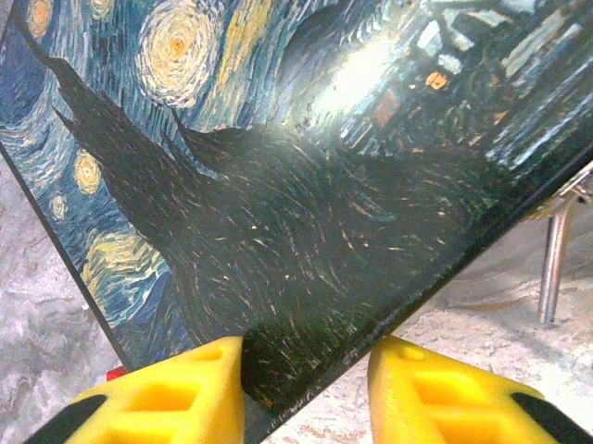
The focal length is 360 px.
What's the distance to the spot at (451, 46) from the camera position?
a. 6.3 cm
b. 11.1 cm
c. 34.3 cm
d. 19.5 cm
a
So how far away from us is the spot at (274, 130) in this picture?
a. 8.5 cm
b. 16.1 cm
a
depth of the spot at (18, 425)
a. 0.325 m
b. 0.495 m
a
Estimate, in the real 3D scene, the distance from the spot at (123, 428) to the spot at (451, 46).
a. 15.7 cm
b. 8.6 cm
b
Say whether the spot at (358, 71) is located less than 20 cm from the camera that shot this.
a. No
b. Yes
b
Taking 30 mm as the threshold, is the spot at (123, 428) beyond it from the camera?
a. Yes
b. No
a
